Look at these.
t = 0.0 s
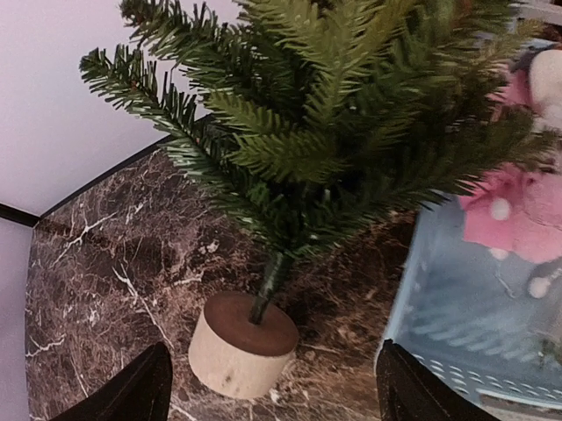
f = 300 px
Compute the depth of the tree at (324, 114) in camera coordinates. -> 5.5 inches
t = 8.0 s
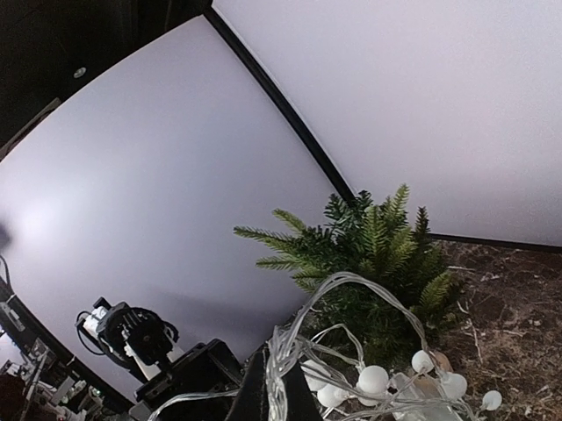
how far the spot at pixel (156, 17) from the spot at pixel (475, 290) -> 137.7 inches
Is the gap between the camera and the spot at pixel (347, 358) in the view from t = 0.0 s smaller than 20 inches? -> yes
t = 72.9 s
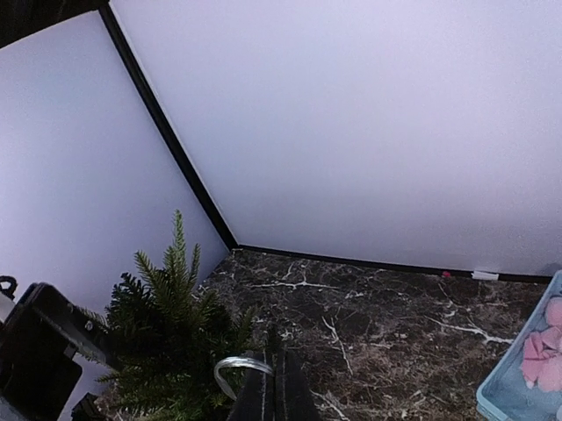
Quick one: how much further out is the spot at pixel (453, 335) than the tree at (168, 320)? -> 6.9 inches
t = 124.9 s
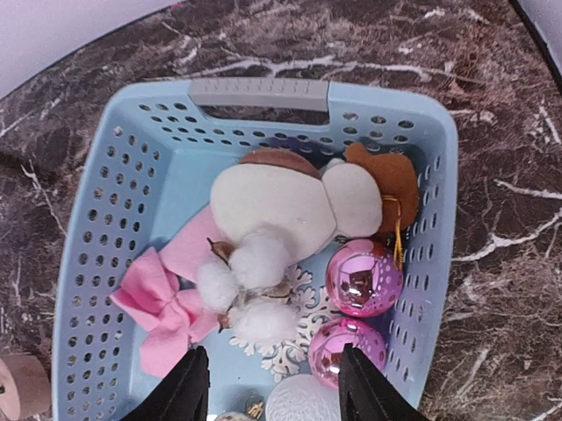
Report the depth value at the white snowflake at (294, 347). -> 7.6 inches
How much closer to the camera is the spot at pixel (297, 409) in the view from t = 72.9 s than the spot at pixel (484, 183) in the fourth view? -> 5.1 inches
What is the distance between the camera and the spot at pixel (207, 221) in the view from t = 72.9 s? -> 40.8 inches
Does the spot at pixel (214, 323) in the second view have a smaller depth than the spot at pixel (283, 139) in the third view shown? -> no
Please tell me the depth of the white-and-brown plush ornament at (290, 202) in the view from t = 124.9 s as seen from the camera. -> 6.9 inches
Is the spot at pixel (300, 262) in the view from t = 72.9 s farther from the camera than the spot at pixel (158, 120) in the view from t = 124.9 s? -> yes
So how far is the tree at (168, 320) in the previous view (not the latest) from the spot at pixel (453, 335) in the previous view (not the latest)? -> 19.7 inches
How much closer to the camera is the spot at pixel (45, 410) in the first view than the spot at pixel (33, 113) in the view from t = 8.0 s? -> 76.4 inches
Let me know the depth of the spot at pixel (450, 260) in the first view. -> 7.9 inches
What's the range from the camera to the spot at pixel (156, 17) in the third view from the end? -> 102.9 inches
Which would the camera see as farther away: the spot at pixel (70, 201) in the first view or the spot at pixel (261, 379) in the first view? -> the spot at pixel (70, 201) in the first view
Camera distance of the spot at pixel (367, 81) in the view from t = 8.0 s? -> 24.3 inches
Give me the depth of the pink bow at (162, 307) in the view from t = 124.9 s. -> 8.3 inches
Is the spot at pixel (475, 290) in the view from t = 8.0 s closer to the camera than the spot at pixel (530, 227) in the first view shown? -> no
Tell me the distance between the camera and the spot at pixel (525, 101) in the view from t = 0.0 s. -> 7.0 inches
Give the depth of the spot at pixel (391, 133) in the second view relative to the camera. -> 26.6 inches
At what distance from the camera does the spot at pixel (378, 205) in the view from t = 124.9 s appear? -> 6.2 inches
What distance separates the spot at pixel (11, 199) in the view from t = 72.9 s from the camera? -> 21.7 inches
